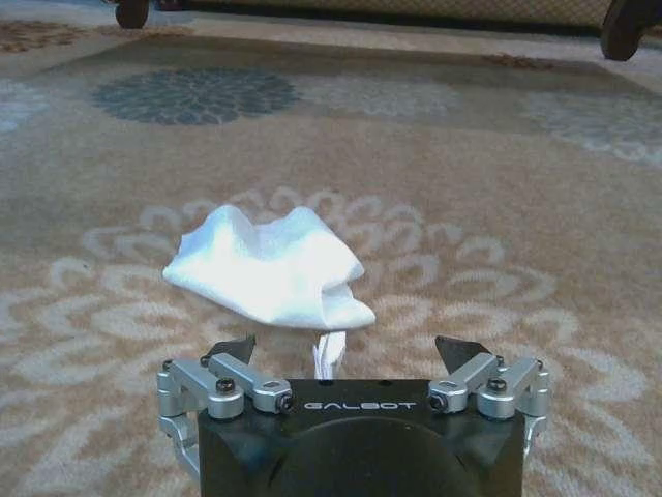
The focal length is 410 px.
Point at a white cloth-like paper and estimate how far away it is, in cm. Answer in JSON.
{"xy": [283, 271], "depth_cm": 30.5}
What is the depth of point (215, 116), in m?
0.65
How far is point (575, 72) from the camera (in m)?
1.04
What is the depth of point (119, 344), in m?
0.27
